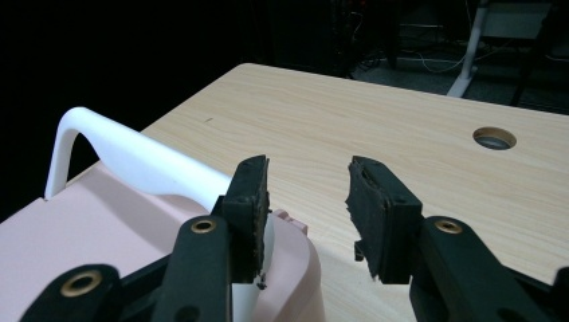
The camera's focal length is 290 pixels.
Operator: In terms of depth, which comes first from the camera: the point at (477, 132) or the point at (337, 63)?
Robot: The point at (477, 132)
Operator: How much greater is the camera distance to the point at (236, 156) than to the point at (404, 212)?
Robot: Roughly 15.2 inches
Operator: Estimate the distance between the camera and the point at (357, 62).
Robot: Roughly 73.9 inches
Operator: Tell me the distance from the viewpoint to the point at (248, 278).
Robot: Roughly 3.1 inches
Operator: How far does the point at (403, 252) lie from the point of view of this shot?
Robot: Roughly 2.9 inches
